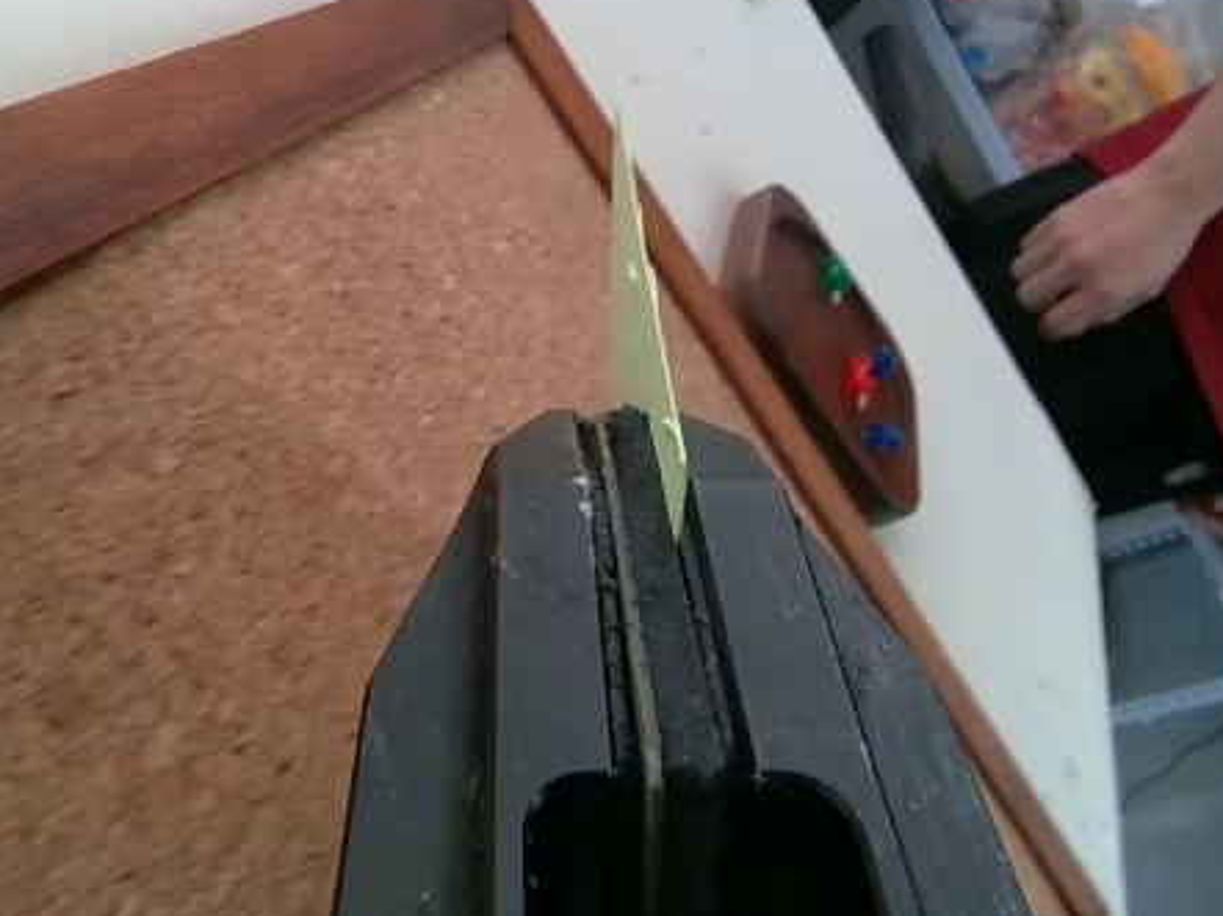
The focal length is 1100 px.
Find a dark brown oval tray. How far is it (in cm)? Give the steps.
Position in the image: (817, 383)
Edges: (736, 206), (919, 491)
Size in pixels = √((919 - 736)² + (491 - 206)²) = 339 px
Real size ≈ 10.3 cm
Depth = focal length × real size / size in pixels = 1100 × 10.3 / 339 = 33.4 cm
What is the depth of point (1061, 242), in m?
0.788
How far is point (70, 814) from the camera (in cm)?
10.4
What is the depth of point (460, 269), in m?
0.191
